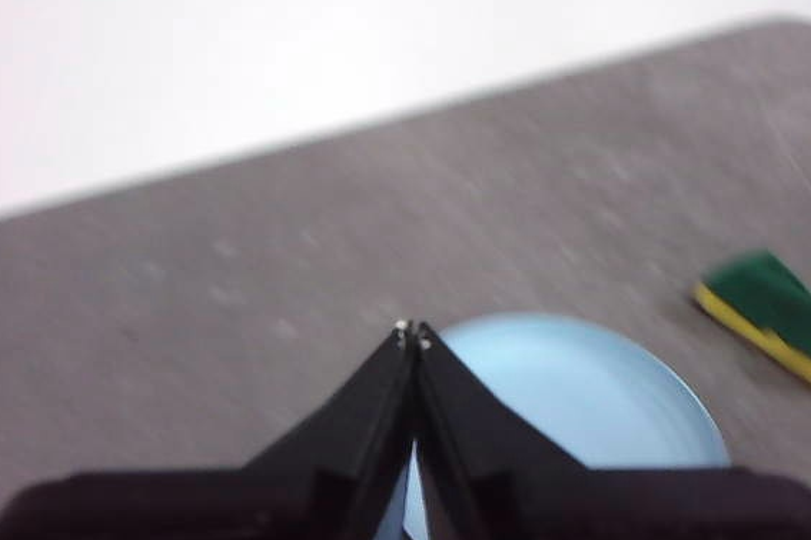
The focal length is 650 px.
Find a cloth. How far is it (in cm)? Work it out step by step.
Location: (788, 320)
Edge pixels: (765, 352), (807, 290)
Size in pixels = √((807 - 765)² + (352 - 290)²) = 75 px
Actual size ≈ 5.3 cm
Distance = focal length × actual size / size in pixels = 650 × 5.3 / 75 = 45.9 cm
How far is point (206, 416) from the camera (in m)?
0.450
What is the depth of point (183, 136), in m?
0.756
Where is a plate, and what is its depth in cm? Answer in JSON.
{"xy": [588, 413], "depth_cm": 42.2}
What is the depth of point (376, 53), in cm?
80.9
